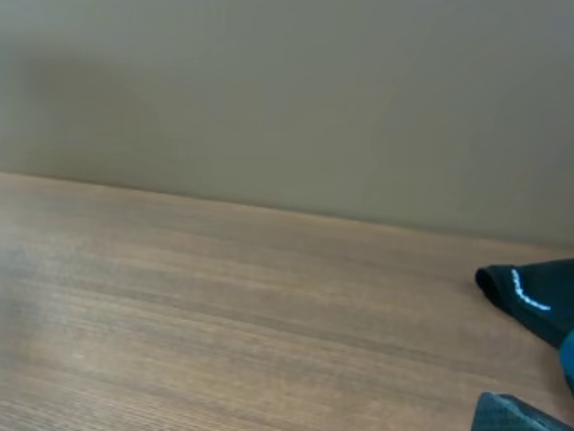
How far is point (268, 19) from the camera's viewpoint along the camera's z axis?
565 mm

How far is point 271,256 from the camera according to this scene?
544 mm

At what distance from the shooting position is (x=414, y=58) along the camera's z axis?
0.554 metres

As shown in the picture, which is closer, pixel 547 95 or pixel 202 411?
pixel 202 411

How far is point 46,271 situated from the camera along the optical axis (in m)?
0.488

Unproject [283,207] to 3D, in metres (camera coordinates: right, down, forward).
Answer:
(-0.006, -0.009, 0.654)

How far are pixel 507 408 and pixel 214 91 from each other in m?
0.559

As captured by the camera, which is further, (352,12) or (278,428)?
(352,12)

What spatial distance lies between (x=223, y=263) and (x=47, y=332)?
17.8cm

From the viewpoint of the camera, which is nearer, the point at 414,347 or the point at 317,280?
the point at 414,347

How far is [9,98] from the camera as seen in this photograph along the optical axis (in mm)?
669

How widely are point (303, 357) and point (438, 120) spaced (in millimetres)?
298

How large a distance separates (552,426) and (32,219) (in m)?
0.601

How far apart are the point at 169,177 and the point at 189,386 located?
0.351 meters

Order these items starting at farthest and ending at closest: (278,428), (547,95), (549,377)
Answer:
1. (547,95)
2. (549,377)
3. (278,428)

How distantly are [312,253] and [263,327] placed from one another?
0.137 m

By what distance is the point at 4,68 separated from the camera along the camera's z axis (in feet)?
2.136

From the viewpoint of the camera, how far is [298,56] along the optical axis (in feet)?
1.887

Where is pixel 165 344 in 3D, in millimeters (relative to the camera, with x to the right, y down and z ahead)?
(-92, 98, 406)

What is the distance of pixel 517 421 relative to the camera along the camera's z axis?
0.087m

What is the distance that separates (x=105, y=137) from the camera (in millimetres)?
663

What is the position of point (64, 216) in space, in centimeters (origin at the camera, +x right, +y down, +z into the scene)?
(-25.5, 0.1, 60.1)

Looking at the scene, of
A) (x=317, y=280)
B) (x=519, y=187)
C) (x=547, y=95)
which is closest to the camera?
(x=317, y=280)
